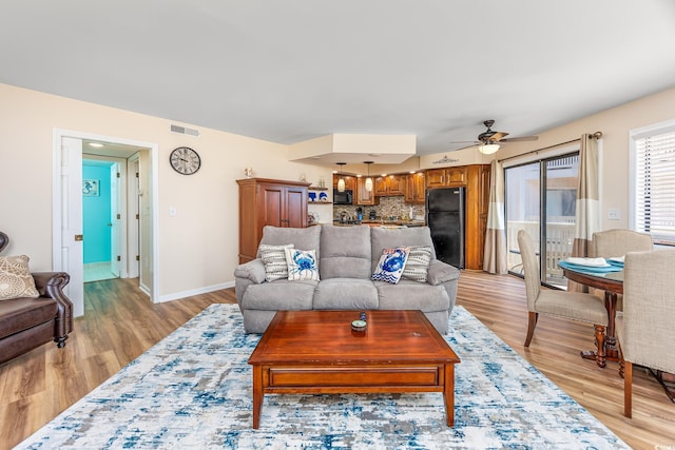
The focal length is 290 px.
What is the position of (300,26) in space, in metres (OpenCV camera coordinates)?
(-0.26, -1.35, 2.00)

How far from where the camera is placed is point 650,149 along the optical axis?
3.18 m

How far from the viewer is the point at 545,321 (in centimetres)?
318

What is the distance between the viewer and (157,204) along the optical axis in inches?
156

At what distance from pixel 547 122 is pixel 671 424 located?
12.2 ft

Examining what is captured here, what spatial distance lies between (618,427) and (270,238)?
312 centimetres

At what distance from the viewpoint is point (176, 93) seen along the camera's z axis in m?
3.12

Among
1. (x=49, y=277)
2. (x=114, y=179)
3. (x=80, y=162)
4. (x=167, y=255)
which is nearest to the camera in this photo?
(x=49, y=277)

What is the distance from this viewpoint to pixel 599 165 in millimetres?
3662

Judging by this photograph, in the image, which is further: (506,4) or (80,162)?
(80,162)

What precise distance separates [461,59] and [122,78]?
306 centimetres

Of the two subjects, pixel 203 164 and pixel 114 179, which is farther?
pixel 114 179

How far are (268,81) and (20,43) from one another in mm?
1826

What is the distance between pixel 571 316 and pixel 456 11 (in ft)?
7.98

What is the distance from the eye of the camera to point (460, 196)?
6.02 meters

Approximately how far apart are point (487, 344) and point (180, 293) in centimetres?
391

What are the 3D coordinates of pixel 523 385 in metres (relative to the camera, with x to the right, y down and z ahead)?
(1.26, 1.09, 1.99)

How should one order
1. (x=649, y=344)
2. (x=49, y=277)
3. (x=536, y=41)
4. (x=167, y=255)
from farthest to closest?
(x=167, y=255) → (x=49, y=277) → (x=536, y=41) → (x=649, y=344)

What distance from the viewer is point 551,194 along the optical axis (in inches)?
182

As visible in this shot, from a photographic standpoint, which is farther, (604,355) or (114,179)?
(114,179)

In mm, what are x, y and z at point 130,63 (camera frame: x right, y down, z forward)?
(-1765, -1374, 2494)

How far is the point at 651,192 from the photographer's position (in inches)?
125

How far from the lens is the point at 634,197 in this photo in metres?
3.30
